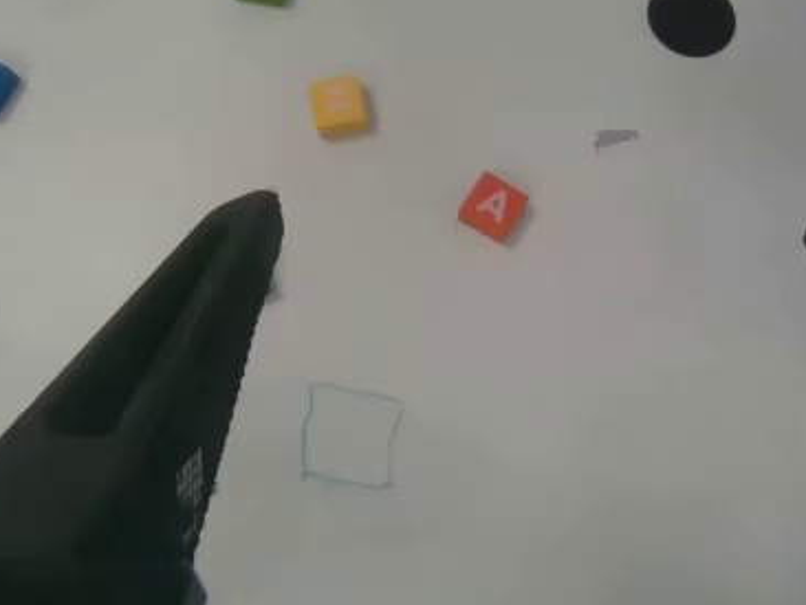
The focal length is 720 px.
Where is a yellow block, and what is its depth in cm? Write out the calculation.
Pixel: (340, 93)
Opposite edges: (333, 80), (345, 136)
Size in the image = sqrt((345 - 333)**2 + (136 - 80)**2) = 57 px
Actual size ~ 3.3 cm
Depth = focal length * actual size / size in the image = 720 * 3.3 / 57 = 41.7 cm
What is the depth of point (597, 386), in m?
0.403
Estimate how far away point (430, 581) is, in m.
0.370
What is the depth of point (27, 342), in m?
0.384
